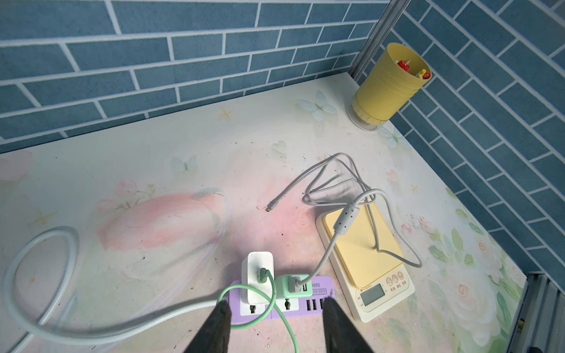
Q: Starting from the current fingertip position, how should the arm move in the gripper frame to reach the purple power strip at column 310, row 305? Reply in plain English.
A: Looks like 5.0 centimetres to the right, 18.2 centimetres down and 12.2 centimetres forward.
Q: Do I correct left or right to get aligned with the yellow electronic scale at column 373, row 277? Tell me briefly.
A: Right, as far as I can tell.
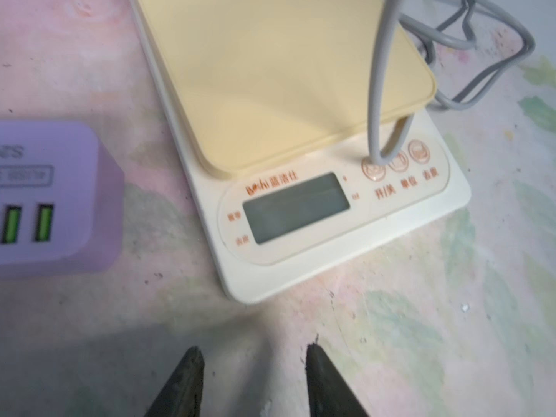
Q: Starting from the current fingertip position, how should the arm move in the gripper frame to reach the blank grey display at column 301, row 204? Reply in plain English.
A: Looks like 2.0 centimetres to the right, 3.7 centimetres up and 3.5 centimetres forward.
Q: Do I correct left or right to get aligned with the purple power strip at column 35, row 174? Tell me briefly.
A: Left, as far as I can tell.
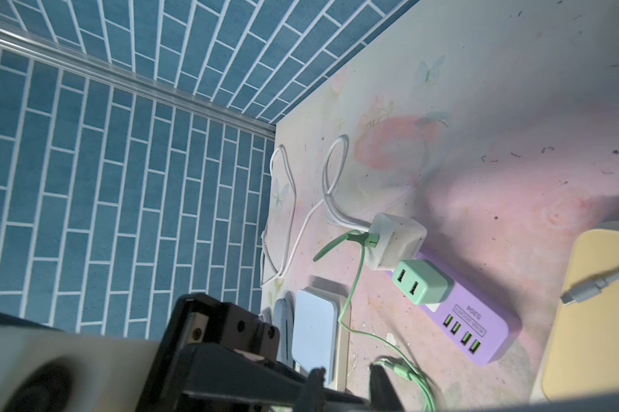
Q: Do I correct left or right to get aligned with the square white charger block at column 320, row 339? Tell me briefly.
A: Left, as far as I can tell.
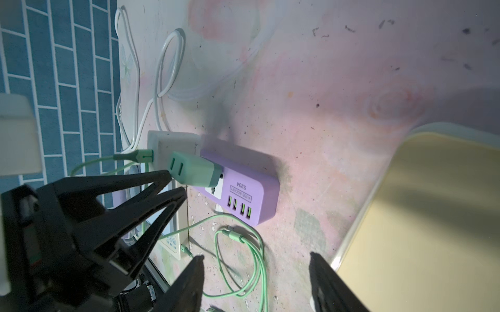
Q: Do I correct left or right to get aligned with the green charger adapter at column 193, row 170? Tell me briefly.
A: Left, as far as I can tell.
